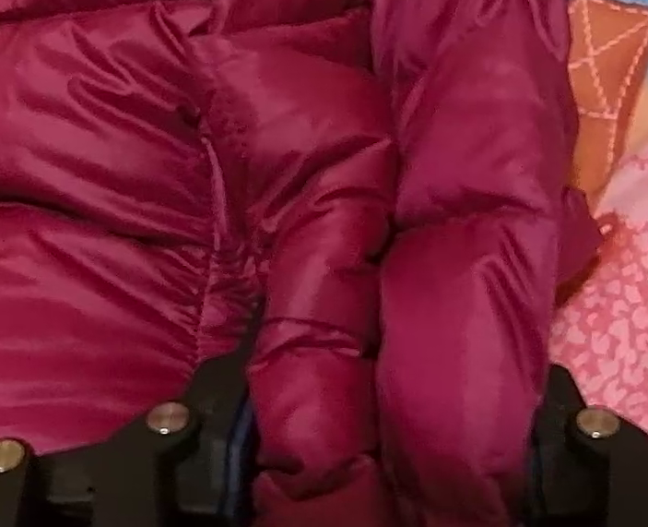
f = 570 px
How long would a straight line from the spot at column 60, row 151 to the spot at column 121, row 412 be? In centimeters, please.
5.9 centimetres.
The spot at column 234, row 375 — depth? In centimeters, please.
9.3 centimetres.
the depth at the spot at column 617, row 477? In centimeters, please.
6.4 centimetres.
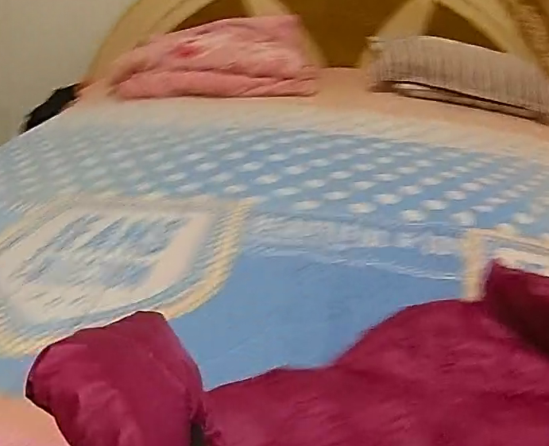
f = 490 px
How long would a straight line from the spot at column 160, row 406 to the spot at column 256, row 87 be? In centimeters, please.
125.4 centimetres.
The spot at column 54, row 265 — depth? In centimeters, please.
51.0 centimetres.
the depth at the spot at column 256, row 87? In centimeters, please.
128.0 centimetres.
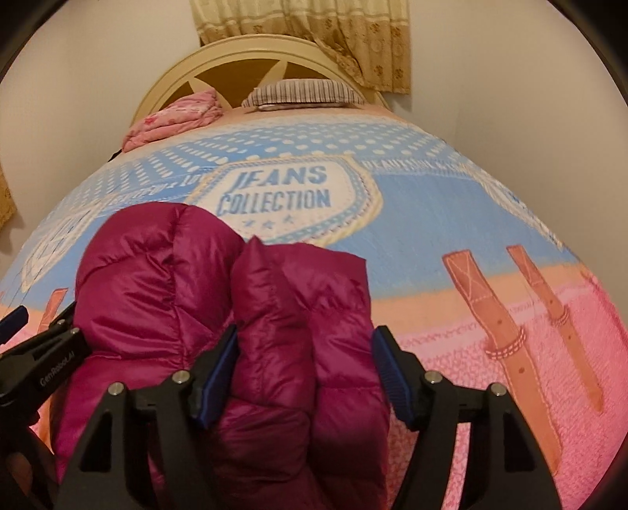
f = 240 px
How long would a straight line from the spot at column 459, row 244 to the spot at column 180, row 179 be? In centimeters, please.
53.8 centimetres.
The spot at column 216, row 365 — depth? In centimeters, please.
7.9 centimetres.
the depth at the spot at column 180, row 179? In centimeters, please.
45.5 centimetres.
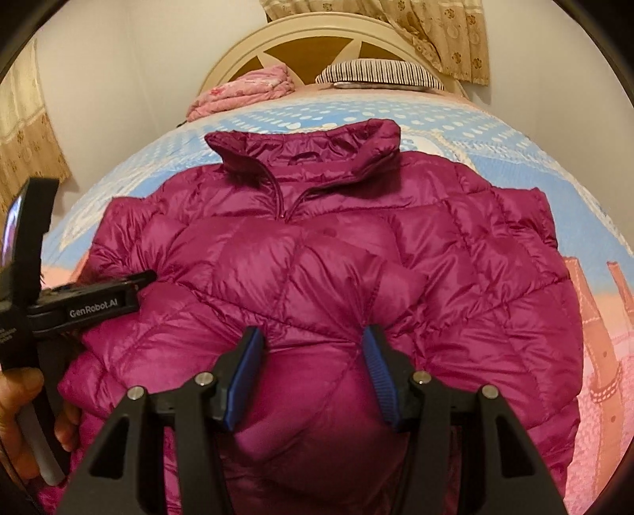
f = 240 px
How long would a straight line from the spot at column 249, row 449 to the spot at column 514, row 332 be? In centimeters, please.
13.4 centimetres.
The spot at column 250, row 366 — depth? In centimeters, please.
9.1 centimetres.
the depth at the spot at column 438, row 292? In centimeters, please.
11.6 centimetres.
